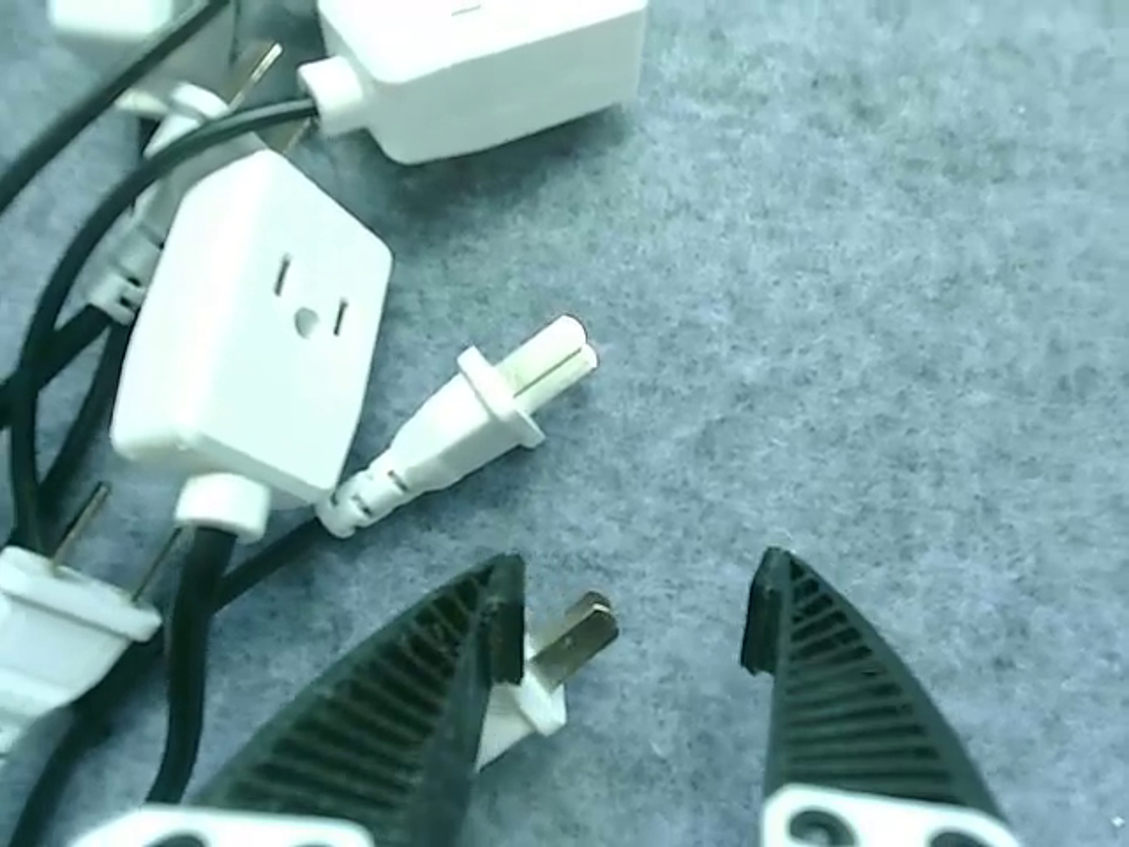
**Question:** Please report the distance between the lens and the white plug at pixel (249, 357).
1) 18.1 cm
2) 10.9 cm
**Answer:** 2) 10.9 cm

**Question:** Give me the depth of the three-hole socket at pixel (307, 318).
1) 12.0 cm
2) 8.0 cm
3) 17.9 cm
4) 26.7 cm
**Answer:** 1) 12.0 cm

